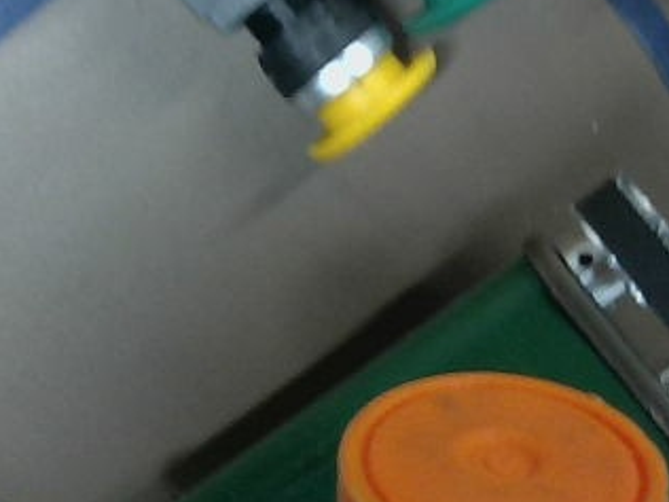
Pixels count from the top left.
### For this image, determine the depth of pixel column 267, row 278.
0.276 meters

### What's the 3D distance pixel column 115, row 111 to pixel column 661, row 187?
0.149 meters

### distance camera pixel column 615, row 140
0.260 meters

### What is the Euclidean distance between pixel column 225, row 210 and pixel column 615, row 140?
0.107 meters

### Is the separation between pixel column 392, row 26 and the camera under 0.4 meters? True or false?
true

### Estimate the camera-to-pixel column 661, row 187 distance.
0.265 meters

